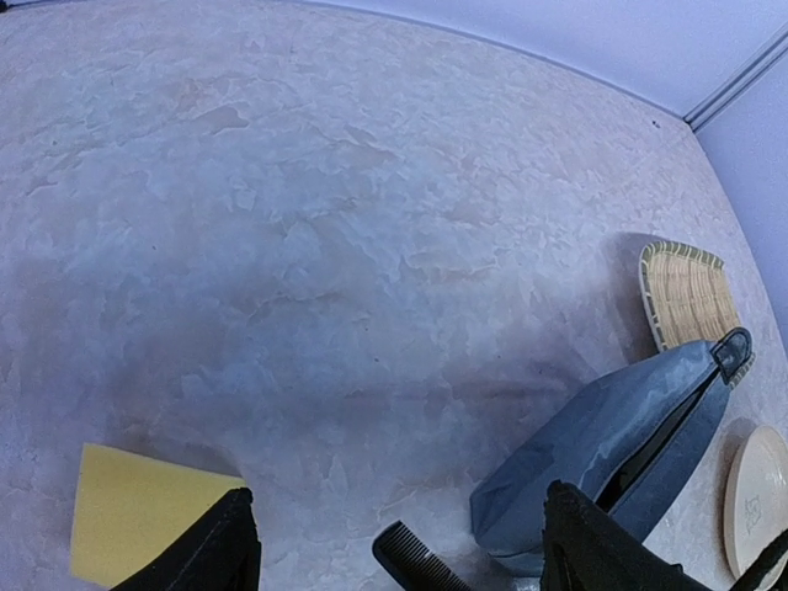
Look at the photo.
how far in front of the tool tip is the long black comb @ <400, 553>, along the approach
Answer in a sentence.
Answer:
In the gripper's forward direction, the gap from the tips to the long black comb @ <400, 553> measures 7.3 centimetres.
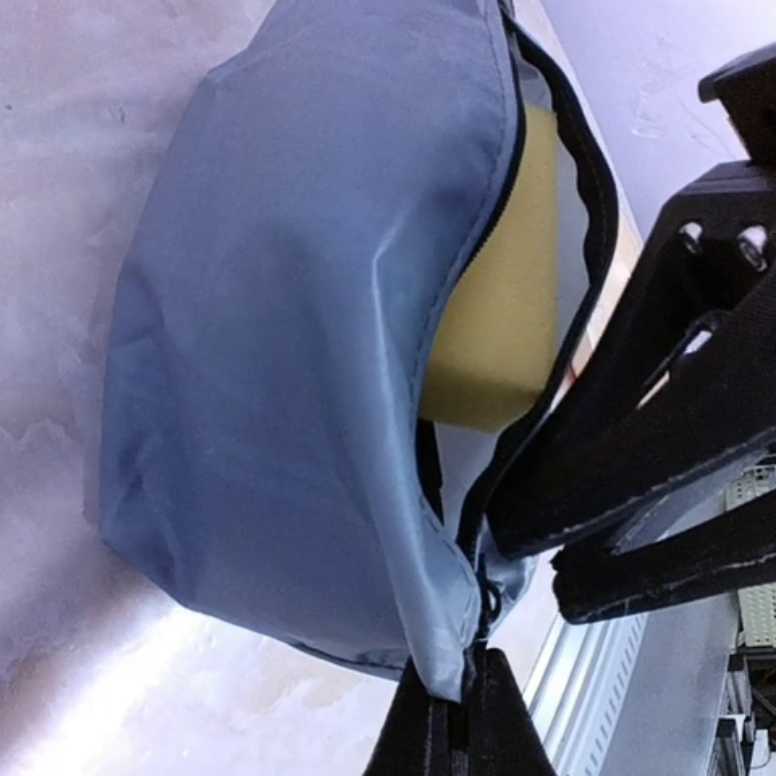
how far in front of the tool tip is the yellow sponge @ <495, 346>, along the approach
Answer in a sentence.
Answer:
In the gripper's forward direction, the gap from the tips to the yellow sponge @ <495, 346> measures 2.0 centimetres.
